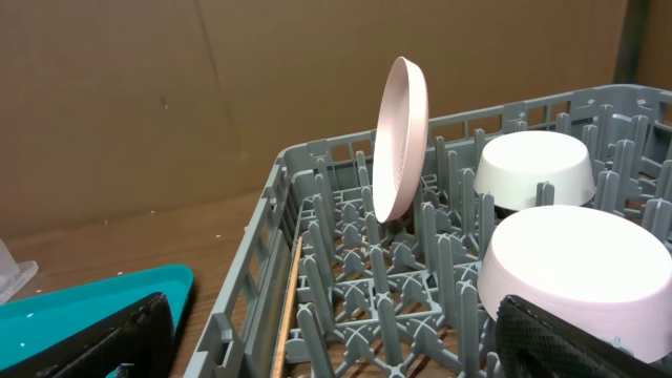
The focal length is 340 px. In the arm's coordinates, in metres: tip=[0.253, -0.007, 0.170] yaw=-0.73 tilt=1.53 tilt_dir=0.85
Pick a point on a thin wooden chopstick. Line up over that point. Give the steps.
Thin wooden chopstick: pixel (289, 301)
Going straight down, the gripper lands: below the picture
Offset right in the picture: about -0.079 m
Offset up in the picture: about 0.176 m
Picture right, in the arm's axes = (cos(yaw), sin(yaw)) = (cos(-0.73), sin(-0.73)) = (0.745, -0.667)
Picture up, in the arm's axes = (-sin(yaw), cos(yaw)) = (0.667, 0.745)
Move = offset right * picture right + offset up * picture up = -0.079 * (0.745, -0.667) + 0.176 * (0.667, 0.745) = (0.059, 0.184) m
Goal = tip + move = (0.253, -0.007) + (0.059, 0.184) = (0.312, 0.177) m
Distance to move = sqrt(0.059^2 + 0.184^2) = 0.193 m
Already lined up (within 0.02 m)? 0.193 >= 0.02, so no
